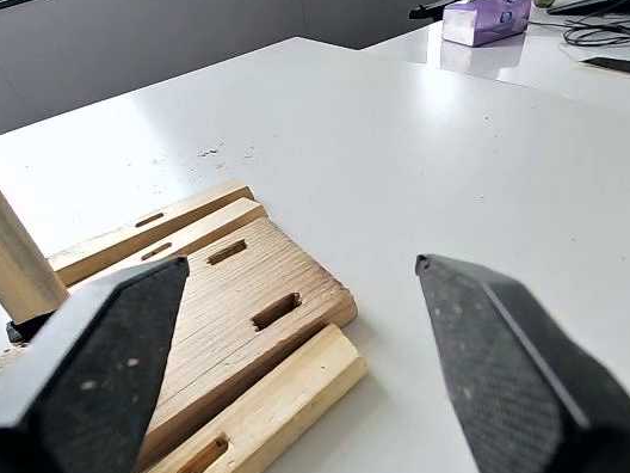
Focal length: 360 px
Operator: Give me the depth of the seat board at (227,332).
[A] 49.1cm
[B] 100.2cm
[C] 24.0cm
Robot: [C]
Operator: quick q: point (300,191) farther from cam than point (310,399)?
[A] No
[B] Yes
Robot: [B]
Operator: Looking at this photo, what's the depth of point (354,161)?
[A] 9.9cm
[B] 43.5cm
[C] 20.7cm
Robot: [B]
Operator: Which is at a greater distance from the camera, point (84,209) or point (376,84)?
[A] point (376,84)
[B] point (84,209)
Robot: [A]
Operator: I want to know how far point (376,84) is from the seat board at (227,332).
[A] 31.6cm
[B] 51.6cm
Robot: [B]
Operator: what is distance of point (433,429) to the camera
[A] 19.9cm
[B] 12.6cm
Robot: [A]
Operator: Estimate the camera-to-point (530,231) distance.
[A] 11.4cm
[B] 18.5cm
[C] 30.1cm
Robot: [C]
